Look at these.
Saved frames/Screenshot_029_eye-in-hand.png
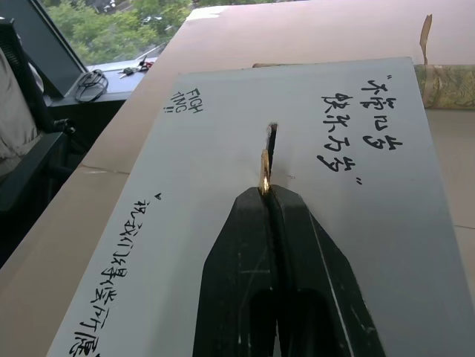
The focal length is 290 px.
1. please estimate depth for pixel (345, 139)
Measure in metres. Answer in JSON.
{"estimate_m": 0.118}
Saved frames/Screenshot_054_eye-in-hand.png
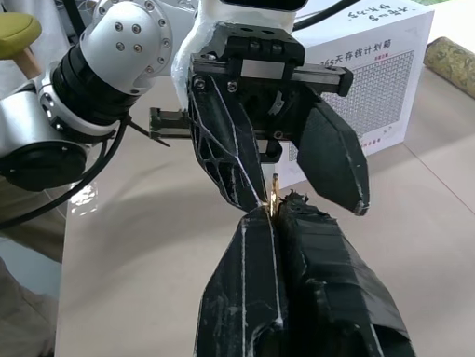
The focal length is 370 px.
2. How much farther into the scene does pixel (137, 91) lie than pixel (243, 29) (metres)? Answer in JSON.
{"estimate_m": 0.098}
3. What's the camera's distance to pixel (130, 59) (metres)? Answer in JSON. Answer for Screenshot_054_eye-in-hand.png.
{"estimate_m": 0.240}
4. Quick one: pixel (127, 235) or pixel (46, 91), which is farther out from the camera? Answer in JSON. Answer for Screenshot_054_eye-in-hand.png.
{"estimate": "pixel (127, 235)"}
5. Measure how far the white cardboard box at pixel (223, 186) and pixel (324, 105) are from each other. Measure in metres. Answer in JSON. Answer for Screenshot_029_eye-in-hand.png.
{"estimate_m": 0.058}
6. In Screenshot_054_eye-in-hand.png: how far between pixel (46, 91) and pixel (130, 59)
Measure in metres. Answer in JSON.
{"estimate_m": 0.073}
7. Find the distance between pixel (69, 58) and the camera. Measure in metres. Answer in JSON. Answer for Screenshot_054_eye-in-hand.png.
{"estimate_m": 0.261}
